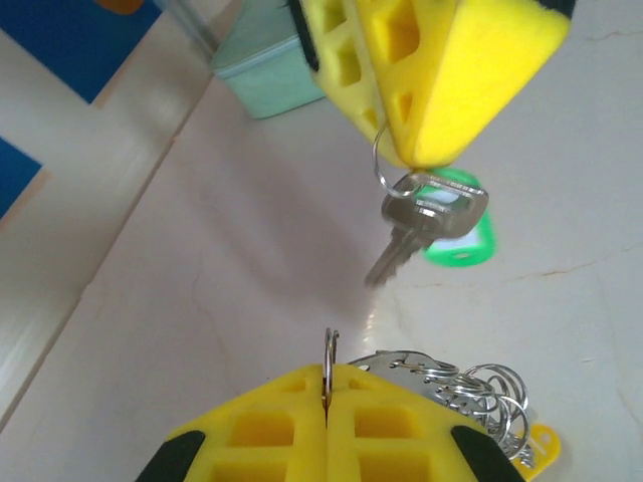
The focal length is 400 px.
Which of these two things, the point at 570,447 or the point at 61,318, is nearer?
the point at 570,447

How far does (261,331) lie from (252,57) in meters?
0.34

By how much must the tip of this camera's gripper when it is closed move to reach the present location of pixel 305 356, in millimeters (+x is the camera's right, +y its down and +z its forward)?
(-15, 60, 228)

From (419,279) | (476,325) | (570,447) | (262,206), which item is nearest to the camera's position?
(570,447)

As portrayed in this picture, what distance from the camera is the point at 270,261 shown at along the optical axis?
404mm

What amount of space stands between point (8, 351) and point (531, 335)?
622mm

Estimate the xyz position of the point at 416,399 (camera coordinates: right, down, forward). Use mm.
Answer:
(18, 30, 74)

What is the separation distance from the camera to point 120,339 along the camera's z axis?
0.46m

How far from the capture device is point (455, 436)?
2.45 inches

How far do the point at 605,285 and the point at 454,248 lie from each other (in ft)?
0.63

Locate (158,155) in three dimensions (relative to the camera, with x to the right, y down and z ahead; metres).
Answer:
(-0.299, -0.156, 0.719)

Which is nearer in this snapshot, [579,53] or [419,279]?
[419,279]

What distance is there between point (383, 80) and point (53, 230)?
63.4cm

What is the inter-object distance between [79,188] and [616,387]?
26.81 inches

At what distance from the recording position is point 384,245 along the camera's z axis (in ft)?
1.12

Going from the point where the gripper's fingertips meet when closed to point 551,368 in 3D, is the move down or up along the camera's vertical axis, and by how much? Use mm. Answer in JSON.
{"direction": "down", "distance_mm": 41}

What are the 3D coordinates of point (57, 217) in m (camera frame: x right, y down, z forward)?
(-0.390, -0.034, 0.578)

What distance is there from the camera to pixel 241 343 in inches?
14.32

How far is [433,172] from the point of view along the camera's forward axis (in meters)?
0.09

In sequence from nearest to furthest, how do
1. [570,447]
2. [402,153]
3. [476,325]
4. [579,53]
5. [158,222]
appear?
[402,153]
[570,447]
[476,325]
[579,53]
[158,222]

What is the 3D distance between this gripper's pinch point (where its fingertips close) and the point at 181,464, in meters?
0.04

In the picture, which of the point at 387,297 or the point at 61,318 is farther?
the point at 61,318

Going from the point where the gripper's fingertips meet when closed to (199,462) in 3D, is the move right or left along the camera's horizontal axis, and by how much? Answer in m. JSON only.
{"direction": "left", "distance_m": 0.020}

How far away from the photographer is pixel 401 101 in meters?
0.08

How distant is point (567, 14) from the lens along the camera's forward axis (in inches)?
3.11

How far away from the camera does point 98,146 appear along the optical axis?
0.63 m

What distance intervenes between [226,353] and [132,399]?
123mm
